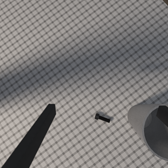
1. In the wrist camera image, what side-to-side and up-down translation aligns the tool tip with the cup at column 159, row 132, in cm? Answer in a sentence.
Before approaching the cup at column 159, row 132, the arm must first move 13.6 cm to the right and 10.6 cm down.
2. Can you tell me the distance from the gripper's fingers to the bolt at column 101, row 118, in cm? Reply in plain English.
Straight-line range from the fingertips to the bolt at column 101, row 118: 15.2 cm.
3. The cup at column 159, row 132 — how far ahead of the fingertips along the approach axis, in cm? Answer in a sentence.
To be level with the cup at column 159, row 132, the gripper must still advance 7.8 cm.
